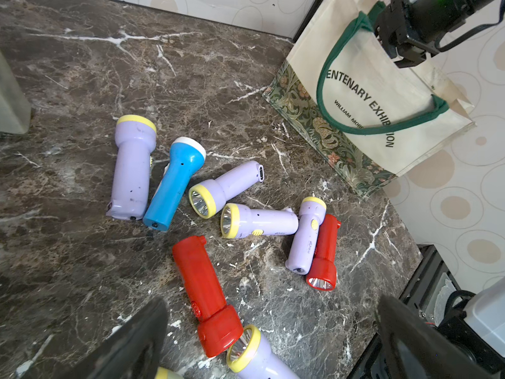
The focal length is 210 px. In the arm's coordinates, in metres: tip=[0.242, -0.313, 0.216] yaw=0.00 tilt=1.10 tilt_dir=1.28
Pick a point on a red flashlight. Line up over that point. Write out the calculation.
Red flashlight: pixel (221, 328)
Spot straight below the gripper: (185, 320)
Error right in the image ≈ 0.030 m
Error up in the image ≈ -0.006 m
Image right, in the arm's axes = (cos(yaw), sin(yaw)) = (cos(0.00), sin(0.00)) = (1.000, 0.000)
Image up, in the arm's axes = (-sin(yaw), cos(yaw)) = (0.000, 1.000)
Move = error right × image right + error up × image up = 0.030 × (1.000, 0.000) + (-0.006) × (0.000, 1.000) = (0.030, -0.006) m
New position = tip + move = (0.242, -0.313) + (0.030, -0.006) = (0.272, -0.319) m
Length of the move = √(0.030² + (-0.006)²) = 0.031 m
Lined up to begin with (within 0.02 m)? 0.031 ≥ 0.02, so no
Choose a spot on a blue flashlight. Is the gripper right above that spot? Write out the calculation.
Blue flashlight: pixel (187, 152)
Spot straight below the gripper: (185, 320)
Error right in the image ≈ -0.044 m
Error up in the image ≈ 0.181 m
Image right, in the arm's axes = (cos(yaw), sin(yaw)) = (cos(0.00), sin(0.00)) = (1.000, 0.000)
Image up, in the arm's axes = (-sin(yaw), cos(yaw)) = (0.000, 1.000)
Move = error right × image right + error up × image up = -0.044 × (1.000, 0.000) + 0.181 × (0.000, 1.000) = (-0.044, 0.181) m
New position = tip + move = (0.242, -0.313) + (-0.044, 0.181) = (0.198, -0.132) m
Length of the move = √((-0.044)² + 0.181²) = 0.186 m
Lined up (within 0.02 m)? 0.186 ≥ 0.02, so no
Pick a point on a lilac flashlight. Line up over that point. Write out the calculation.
Lilac flashlight: pixel (313, 207)
Spot straight below the gripper: (185, 320)
Error right in the image ≈ 0.169 m
Error up in the image ≈ 0.159 m
Image right, in the arm's axes = (cos(yaw), sin(yaw)) = (cos(0.00), sin(0.00)) = (1.000, 0.000)
Image up, in the arm's axes = (-sin(yaw), cos(yaw)) = (0.000, 1.000)
Move = error right × image right + error up × image up = 0.169 × (1.000, 0.000) + 0.159 × (0.000, 1.000) = (0.169, 0.159) m
New position = tip + move = (0.242, -0.313) + (0.169, 0.159) = (0.411, -0.154) m
Length of the move = √(0.169² + 0.159²) = 0.232 m
Lined up to begin with (within 0.02 m)? 0.232 ≥ 0.02, so no
